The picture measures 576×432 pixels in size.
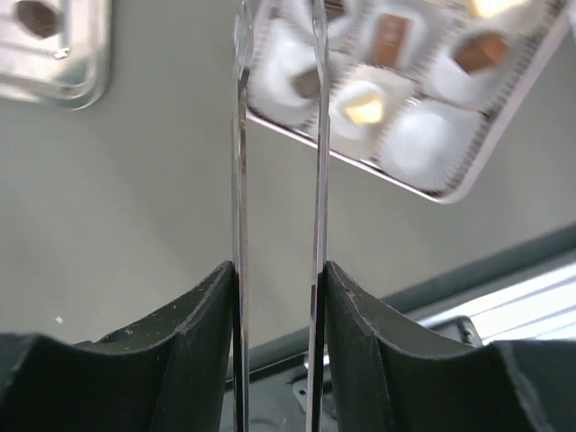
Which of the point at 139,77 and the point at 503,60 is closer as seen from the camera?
the point at 503,60

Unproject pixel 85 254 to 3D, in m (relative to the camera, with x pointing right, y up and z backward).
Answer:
(-0.209, -0.037, -0.363)

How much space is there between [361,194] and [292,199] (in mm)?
63

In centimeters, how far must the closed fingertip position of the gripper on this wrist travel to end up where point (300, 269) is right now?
20.2

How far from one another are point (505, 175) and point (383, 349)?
30.5cm

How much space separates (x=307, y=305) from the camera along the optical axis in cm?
36.0

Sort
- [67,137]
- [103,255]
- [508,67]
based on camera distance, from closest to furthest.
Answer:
[508,67], [67,137], [103,255]

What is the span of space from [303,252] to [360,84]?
0.159m

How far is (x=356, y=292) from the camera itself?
4.13 inches

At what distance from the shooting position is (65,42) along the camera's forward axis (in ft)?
0.989

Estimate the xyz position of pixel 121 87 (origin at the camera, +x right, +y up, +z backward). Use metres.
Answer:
(-0.147, 0.116, -0.309)

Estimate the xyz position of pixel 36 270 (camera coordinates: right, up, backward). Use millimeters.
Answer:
(-270, -55, -374)

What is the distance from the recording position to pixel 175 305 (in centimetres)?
9.4

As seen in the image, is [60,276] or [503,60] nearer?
[503,60]

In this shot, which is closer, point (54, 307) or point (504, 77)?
point (504, 77)

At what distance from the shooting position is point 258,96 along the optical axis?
0.280m

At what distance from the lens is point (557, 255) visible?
0.337 m

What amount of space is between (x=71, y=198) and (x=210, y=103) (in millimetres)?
171

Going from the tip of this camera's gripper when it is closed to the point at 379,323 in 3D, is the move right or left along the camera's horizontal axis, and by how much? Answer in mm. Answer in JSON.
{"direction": "right", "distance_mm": 25}

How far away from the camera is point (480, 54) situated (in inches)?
9.86

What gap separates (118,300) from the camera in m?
0.376

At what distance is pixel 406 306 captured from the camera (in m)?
0.363

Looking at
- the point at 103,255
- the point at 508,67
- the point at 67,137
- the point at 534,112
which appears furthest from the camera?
the point at 103,255

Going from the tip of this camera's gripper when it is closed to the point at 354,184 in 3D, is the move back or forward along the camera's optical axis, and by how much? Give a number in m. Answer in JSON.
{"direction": "forward", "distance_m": 0.169}

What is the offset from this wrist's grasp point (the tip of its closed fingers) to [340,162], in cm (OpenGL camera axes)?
(5.0, 7.0, -16.4)

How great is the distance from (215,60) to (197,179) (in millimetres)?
105

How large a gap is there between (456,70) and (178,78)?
228mm
